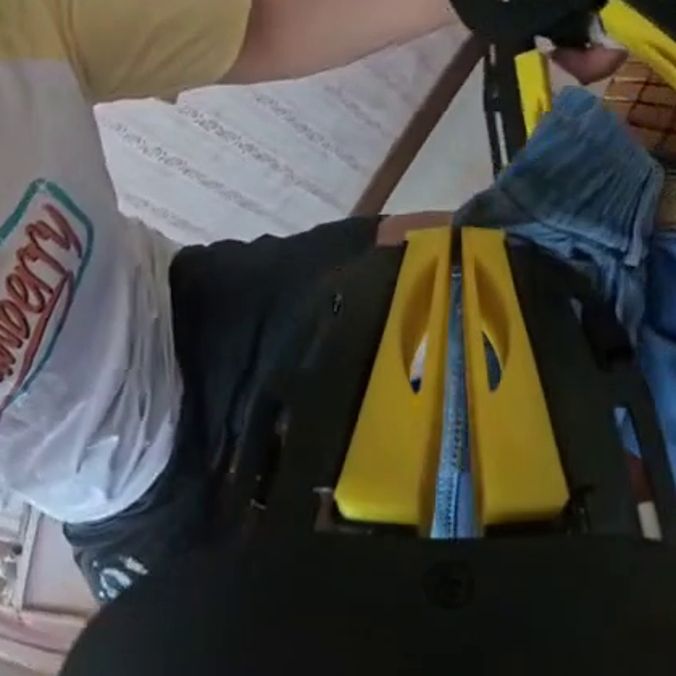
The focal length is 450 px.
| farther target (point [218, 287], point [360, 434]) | point [218, 287] |
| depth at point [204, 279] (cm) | 49 |
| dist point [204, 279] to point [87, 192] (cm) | 16 |
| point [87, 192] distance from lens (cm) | 35 |
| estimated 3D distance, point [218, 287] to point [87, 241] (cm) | 15 |
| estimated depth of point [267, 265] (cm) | 46 |
